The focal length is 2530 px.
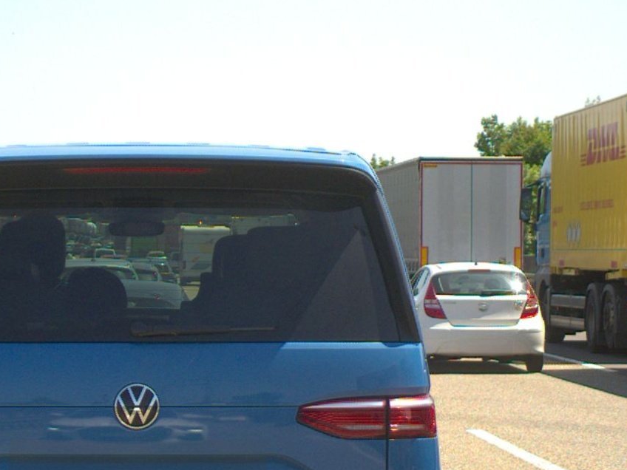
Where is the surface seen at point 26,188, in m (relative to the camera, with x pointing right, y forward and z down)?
(-0.82, 7.20, -0.13)

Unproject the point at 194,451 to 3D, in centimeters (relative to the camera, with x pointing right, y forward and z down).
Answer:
(-34, 719, 61)

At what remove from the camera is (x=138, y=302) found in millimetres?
7655

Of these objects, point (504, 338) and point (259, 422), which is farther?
point (504, 338)

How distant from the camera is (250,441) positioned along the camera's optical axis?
720 centimetres

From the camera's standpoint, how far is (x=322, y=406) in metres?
7.22

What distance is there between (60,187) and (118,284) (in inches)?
26.9

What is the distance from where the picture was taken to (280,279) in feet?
24.0

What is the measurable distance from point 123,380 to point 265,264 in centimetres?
56

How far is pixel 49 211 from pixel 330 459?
1081 mm

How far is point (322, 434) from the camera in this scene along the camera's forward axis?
23.6ft

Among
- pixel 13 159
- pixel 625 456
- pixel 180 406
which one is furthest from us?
pixel 625 456

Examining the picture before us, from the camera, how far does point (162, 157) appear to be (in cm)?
774

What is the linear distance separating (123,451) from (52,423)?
0.22 m

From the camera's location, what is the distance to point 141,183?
7233 mm

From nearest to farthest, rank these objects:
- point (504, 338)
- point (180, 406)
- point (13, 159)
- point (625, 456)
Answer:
point (180, 406) → point (13, 159) → point (625, 456) → point (504, 338)

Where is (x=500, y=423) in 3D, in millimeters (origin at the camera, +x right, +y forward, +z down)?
(1737, 23717, 1747)

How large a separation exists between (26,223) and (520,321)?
26.9 meters

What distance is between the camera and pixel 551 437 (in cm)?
2181

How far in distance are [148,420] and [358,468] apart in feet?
2.07

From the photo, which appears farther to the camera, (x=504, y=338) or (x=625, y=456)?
(x=504, y=338)

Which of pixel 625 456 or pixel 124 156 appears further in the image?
pixel 625 456

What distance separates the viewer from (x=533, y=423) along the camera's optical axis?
23706mm
